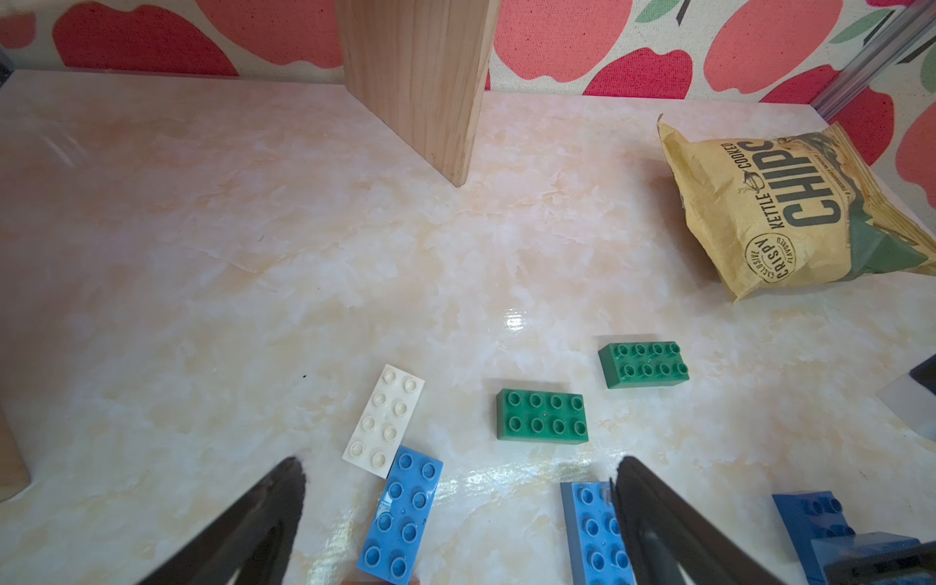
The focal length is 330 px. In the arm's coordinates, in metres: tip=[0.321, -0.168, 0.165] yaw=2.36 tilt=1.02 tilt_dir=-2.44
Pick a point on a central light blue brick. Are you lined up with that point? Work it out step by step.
Central light blue brick: pixel (589, 532)
Where the gripper would land if it went straight down: (432, 485)
Error right in the image: about 0.102 m
Error up in the image: about -0.024 m
Image right, in the arm's axes = (cos(yaw), sin(yaw)) = (cos(2.36), sin(2.36)) = (-0.710, 0.704)
Image up, in the arm's axes = (-sin(yaw), cos(yaw)) = (-0.704, -0.710)
Move = error right * image right + error up * image up = 0.102 * (-0.710, 0.704) + (-0.024) * (-0.704, -0.710) = (-0.056, 0.089) m
Target = tip + move = (0.321, -0.168) + (-0.056, 0.089) = (0.265, -0.079) m
Length of the move = sqrt((-0.056)^2 + 0.089^2) = 0.105 m
Lined up (within 0.02 m)? 0.105 >= 0.02, so no
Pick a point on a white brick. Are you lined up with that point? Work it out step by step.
White brick: pixel (384, 422)
Where the gripper would land if it went straight down: (432, 485)
Error right in the image: about -0.034 m
Error up in the image: about 0.034 m
Image right, in the arm's axes = (cos(yaw), sin(yaw)) = (cos(2.36), sin(2.36)) = (-0.710, 0.704)
Image up, in the arm's axes = (-sin(yaw), cos(yaw)) = (-0.704, -0.710)
Move = error right * image right + error up * image up = -0.034 * (-0.710, 0.704) + 0.034 * (-0.704, -0.710) = (0.000, -0.048) m
Target = tip + move = (0.321, -0.168) + (0.000, -0.048) = (0.321, -0.216) m
Length of the move = sqrt(0.000^2 + (-0.048)^2) = 0.048 m
Lined up (within 0.02 m)? 0.048 >= 0.02, so no
